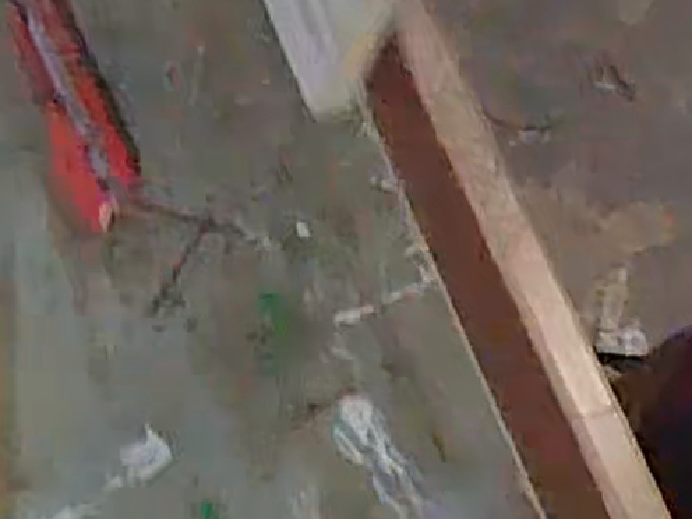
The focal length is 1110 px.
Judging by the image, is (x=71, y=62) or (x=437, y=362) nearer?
(x=437, y=362)

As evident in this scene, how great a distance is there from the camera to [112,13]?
0.59 m

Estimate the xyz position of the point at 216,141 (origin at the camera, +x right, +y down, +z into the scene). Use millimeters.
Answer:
(-64, -58, 565)

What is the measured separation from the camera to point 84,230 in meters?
0.54

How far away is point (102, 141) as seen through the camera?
1.842ft

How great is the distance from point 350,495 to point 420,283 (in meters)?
0.10

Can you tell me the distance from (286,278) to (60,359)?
0.11 metres

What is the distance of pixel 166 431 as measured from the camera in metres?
0.51

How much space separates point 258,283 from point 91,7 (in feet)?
0.57

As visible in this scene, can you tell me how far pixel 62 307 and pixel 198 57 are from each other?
0.493ft

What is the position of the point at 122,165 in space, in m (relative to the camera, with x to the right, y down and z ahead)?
(-0.108, -0.046, 0.557)

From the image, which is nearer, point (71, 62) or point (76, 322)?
point (76, 322)

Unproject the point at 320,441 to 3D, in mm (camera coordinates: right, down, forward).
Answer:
(-12, 82, 505)

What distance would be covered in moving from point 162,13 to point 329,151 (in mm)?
124

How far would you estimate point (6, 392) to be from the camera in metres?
0.51

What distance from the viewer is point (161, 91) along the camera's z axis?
1.897 feet

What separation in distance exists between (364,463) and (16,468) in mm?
154

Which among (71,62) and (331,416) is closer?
(331,416)

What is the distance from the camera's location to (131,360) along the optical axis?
1.710 feet

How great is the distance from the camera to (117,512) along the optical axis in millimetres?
499

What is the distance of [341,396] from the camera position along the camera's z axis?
1.668 feet
